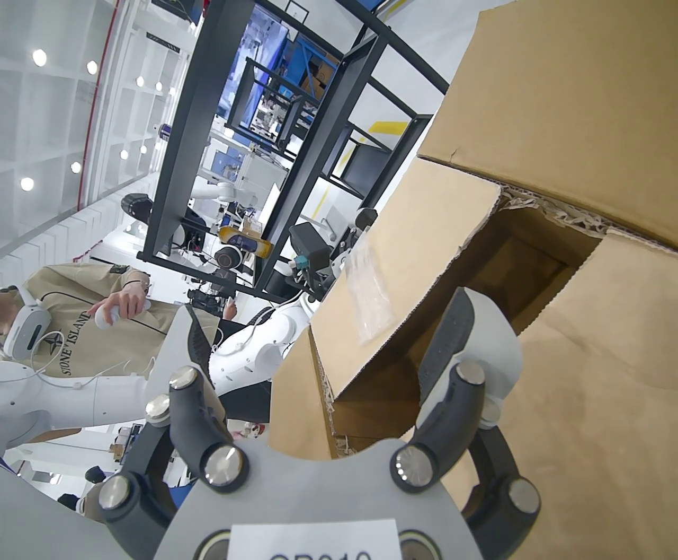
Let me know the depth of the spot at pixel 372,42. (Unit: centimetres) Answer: 61.5 centimetres
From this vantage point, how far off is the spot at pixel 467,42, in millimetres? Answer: 1501 millimetres
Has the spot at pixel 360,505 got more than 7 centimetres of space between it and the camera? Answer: Nope
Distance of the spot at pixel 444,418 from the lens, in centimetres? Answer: 6.4 centimetres
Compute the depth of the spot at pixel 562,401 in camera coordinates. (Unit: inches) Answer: 3.7 inches
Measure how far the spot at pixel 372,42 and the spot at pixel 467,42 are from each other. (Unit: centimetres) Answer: 145.0 centimetres
